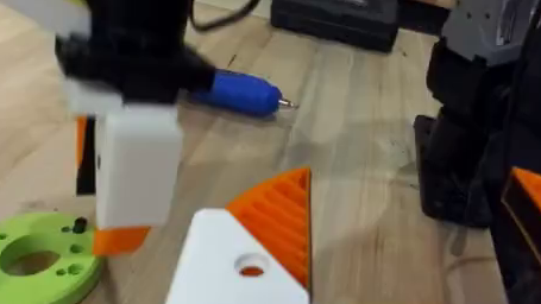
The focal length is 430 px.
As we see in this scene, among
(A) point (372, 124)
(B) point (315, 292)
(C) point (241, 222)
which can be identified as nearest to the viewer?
(C) point (241, 222)

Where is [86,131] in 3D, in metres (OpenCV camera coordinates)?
(-0.098, -0.011, 0.242)

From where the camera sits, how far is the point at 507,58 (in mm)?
370

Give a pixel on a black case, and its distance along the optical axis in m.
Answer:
(334, 10), 0.772 m

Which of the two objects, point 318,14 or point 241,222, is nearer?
point 241,222

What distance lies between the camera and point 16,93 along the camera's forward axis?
1.708 feet

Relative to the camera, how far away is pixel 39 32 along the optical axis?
661mm

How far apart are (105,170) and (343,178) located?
297mm

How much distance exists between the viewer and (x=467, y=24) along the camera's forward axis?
371 millimetres

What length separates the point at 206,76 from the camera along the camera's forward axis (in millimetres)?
208

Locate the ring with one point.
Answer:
(26,267)

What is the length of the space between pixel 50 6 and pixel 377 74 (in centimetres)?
58.6

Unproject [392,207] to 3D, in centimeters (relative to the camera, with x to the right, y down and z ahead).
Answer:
(12.5, 5.6, 43.2)

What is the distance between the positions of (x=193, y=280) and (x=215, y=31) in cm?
70.3

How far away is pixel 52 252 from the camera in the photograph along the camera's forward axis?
34.0 centimetres

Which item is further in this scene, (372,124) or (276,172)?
(372,124)

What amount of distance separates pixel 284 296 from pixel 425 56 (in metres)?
0.786

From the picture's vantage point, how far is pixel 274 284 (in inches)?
4.00

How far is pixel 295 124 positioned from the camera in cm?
54.2
